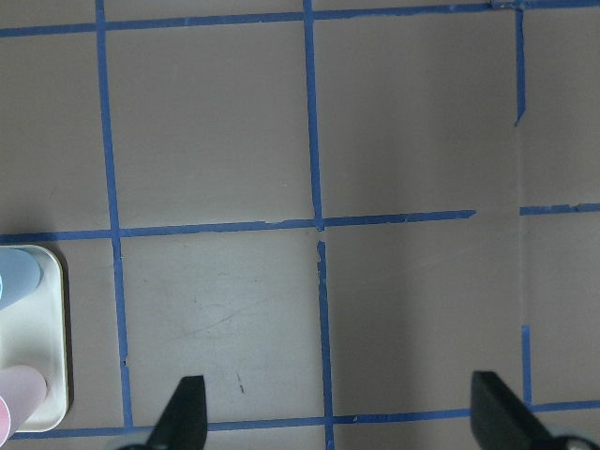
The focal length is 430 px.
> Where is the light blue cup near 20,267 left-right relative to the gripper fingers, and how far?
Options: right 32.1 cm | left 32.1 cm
left 32.1 cm
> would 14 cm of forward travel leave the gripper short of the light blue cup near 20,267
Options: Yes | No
Yes
